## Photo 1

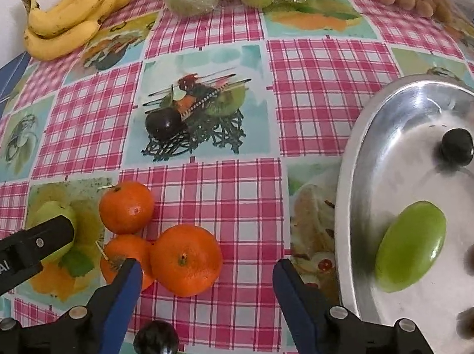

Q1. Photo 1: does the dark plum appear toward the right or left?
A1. left

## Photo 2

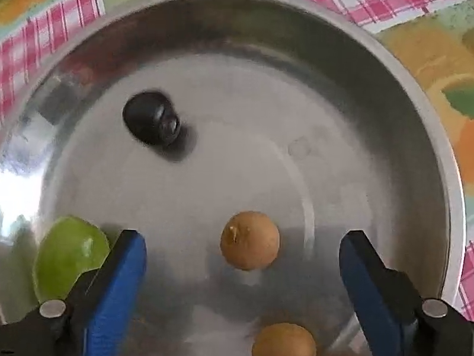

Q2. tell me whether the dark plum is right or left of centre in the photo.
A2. left

